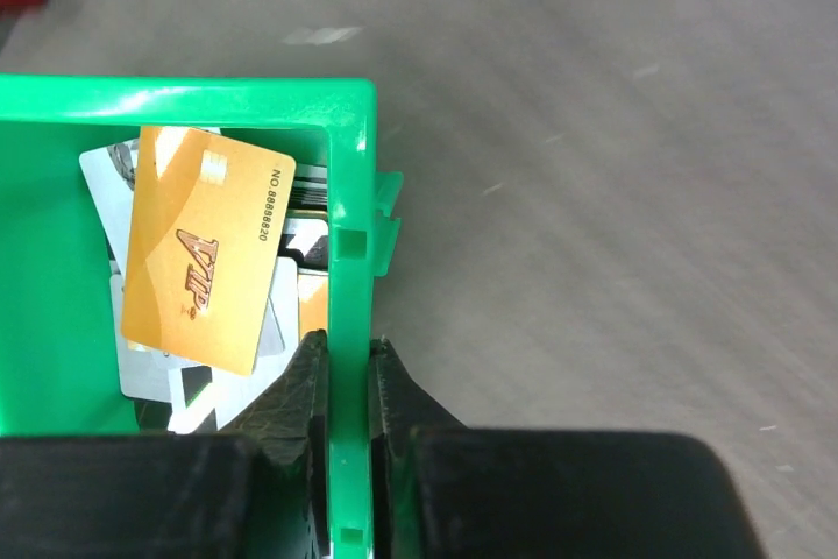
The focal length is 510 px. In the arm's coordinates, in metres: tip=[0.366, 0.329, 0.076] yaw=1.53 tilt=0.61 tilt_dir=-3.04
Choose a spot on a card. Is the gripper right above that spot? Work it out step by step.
Card: at (213, 181)
Where the gripper would land: (369, 291)
Offset right in the image ≈ -0.048 m
Offset up in the image ≈ 0.046 m
Image right, in the arm's axes = (cos(yaw), sin(yaw)) = (cos(1.53), sin(1.53)) = (0.041, 0.999)
Image up, in the arm's axes = (-sin(yaw), cos(yaw)) = (-0.999, 0.041)
Move = offset right × image right + offset up × image up = -0.048 × (0.041, 0.999) + 0.046 × (-0.999, 0.041) = (-0.048, -0.046) m
Target = tip + move = (0.366, 0.329) + (-0.048, -0.046) = (0.318, 0.283) m
Distance to move = √((-0.048)² + (-0.046)²) = 0.066 m
Lined up (within 0.02 m)? 0.066 ≥ 0.02, so no
